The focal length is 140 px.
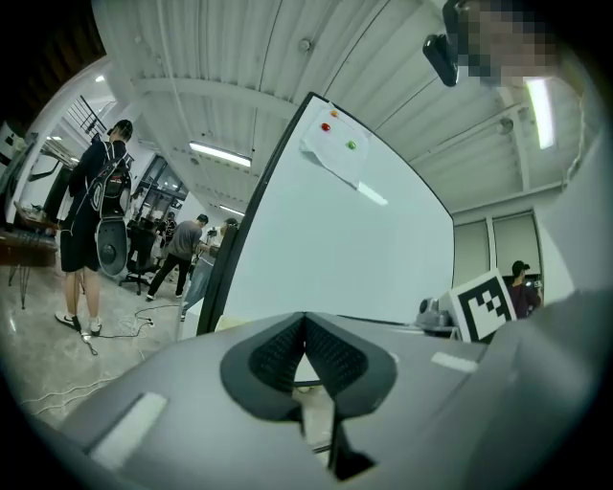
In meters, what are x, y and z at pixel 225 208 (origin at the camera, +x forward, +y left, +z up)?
(5.348, 3.280, 1.492)

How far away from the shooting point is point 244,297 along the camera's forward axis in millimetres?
253

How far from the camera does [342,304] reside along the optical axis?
32.9 centimetres

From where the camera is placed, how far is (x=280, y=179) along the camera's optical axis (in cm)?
30.3

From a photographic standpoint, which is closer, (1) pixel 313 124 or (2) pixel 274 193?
(2) pixel 274 193

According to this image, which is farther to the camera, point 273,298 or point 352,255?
point 352,255

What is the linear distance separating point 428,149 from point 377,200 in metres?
1.811

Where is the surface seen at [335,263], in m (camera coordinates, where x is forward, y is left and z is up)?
(0.335, -0.069, -0.045)

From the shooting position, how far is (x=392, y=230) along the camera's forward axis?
43.2cm

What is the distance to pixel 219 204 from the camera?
16.639ft

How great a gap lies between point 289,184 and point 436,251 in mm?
748

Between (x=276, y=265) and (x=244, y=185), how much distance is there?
3.746 m

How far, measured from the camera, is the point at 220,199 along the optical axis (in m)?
4.580

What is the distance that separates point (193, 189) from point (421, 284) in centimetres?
595.8

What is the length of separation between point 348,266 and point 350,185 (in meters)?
0.224

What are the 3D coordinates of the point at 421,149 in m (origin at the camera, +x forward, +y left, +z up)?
(1.289, -1.406, 1.159)

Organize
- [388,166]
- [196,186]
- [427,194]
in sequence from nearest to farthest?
[388,166] < [427,194] < [196,186]

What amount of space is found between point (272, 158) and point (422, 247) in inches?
25.24

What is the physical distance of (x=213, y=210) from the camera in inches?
217.78

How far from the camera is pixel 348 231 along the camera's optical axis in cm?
35.9

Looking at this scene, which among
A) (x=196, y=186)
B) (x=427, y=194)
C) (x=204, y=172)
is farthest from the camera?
(x=196, y=186)

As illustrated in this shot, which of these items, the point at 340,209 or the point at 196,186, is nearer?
the point at 340,209

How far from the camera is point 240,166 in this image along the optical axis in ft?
8.646
